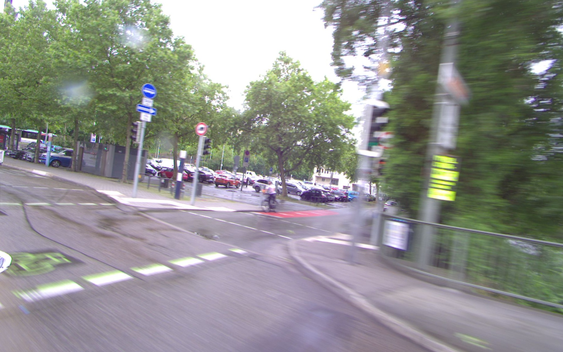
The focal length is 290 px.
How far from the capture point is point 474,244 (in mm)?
5558

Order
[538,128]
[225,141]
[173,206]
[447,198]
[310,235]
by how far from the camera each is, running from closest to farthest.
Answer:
[447,198], [538,128], [310,235], [173,206], [225,141]

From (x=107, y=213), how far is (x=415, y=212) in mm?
9102

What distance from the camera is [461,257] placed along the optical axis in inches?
191

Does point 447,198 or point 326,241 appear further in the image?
point 326,241

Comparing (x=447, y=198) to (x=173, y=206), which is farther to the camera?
(x=173, y=206)

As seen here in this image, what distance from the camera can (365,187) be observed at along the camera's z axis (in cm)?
584

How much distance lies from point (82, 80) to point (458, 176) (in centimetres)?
2020

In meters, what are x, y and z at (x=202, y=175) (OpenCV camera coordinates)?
(-11.08, -1.13, 40.13)

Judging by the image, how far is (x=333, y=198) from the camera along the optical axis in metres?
42.1

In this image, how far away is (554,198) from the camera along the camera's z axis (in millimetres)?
5617

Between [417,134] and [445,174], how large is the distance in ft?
8.57

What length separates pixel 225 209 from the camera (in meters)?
15.1

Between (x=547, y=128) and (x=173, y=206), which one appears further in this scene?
(x=173, y=206)

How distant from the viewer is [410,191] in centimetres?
773

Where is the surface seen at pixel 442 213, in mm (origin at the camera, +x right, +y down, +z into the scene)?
(4296, 755, 7805)

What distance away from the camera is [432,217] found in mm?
5710

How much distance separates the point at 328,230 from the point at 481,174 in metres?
7.46

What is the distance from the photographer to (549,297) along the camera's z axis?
40.8ft

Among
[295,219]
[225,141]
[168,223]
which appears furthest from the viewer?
[225,141]

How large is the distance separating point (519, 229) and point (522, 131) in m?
2.38

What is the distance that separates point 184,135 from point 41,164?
13.2m

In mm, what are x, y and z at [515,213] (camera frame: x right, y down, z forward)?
(5509, 687, 6845)
